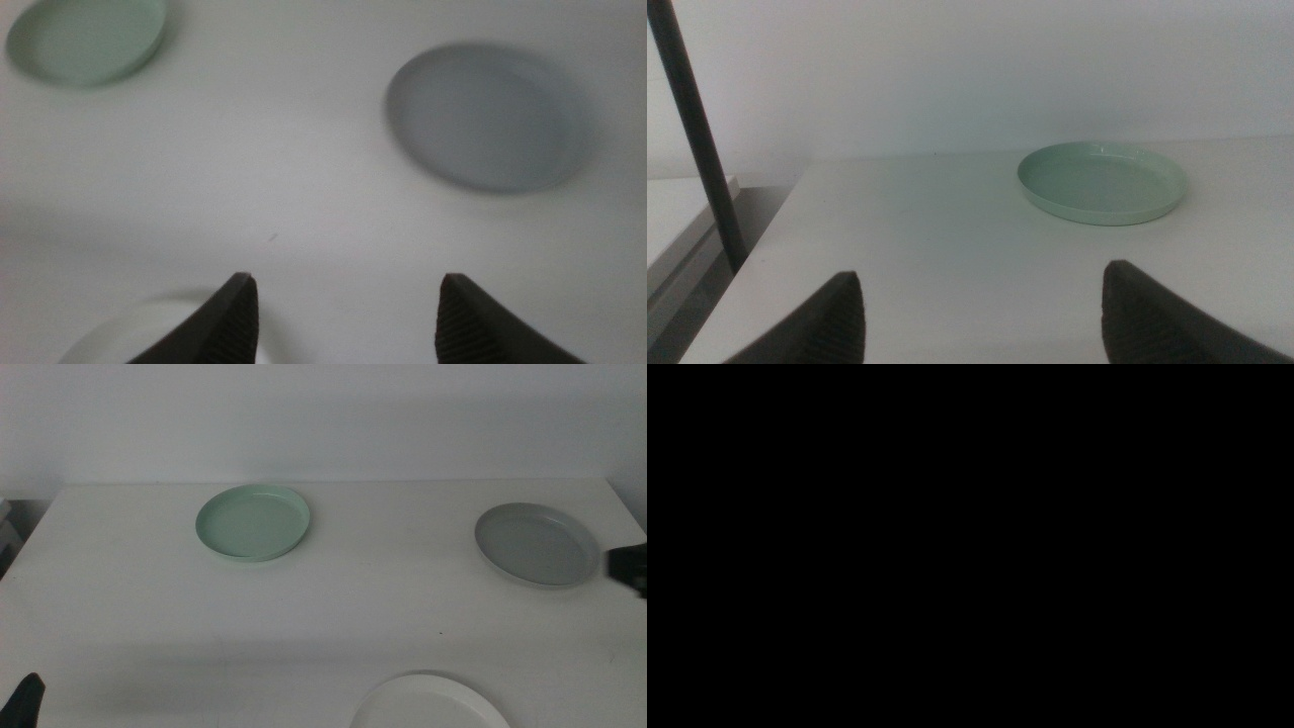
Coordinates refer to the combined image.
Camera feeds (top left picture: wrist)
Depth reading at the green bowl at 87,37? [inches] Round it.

About 20 in

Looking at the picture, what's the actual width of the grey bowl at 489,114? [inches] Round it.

About 7 in

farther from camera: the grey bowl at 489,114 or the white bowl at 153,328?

The grey bowl

